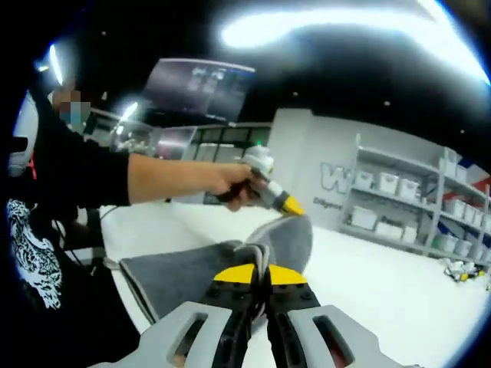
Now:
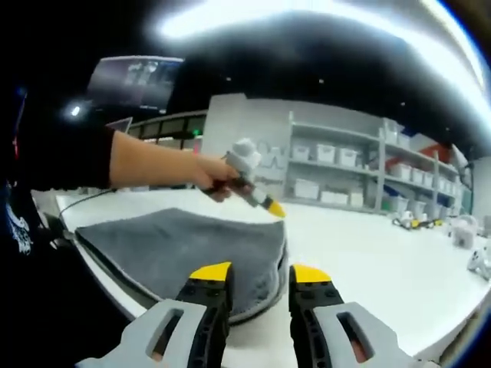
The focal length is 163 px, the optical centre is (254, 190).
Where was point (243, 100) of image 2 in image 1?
[310, 116]
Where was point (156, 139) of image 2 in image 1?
[217, 145]
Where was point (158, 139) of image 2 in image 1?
[219, 145]
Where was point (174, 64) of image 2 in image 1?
[245, 74]
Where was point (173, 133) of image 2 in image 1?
[235, 141]
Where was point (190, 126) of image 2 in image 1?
[253, 136]
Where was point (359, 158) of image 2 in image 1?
[418, 190]
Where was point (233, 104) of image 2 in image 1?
[299, 120]
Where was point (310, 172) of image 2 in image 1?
[370, 200]
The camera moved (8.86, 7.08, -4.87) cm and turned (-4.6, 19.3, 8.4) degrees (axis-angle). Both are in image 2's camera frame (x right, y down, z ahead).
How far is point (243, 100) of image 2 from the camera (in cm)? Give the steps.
Match in image 1: (310, 116)
Lens distortion: too large to triangulate
Estimated depth: about 290.7 cm
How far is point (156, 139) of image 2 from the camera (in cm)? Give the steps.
Match in image 1: (217, 145)
Lens distortion: too large to triangulate
Estimated depth: about 386.2 cm
